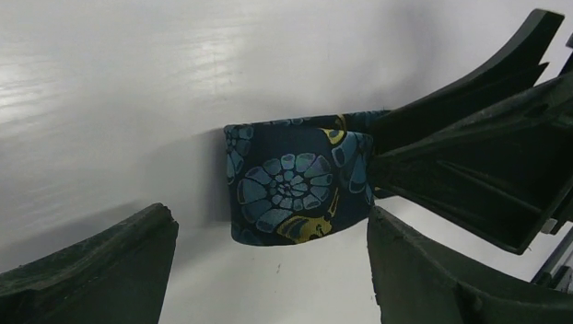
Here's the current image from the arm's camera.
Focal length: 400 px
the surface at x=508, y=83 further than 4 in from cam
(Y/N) Y
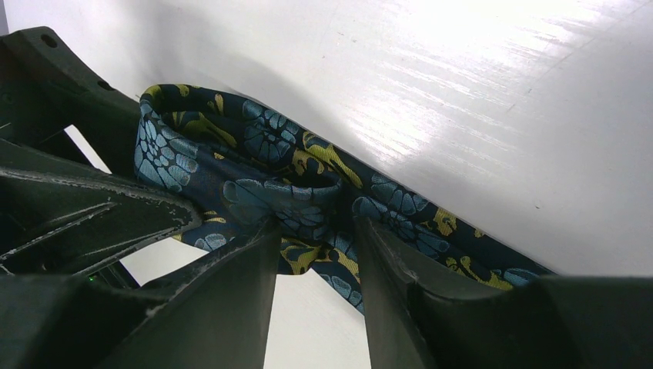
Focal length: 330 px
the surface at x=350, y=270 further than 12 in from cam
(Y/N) N
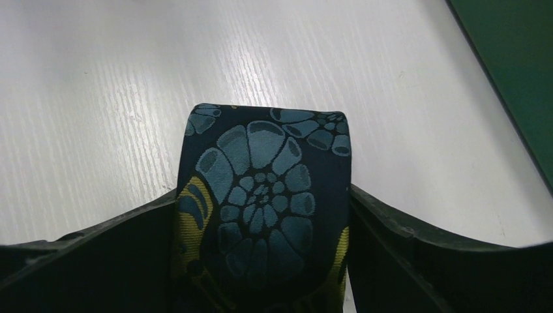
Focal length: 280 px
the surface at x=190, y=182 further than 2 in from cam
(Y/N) Y
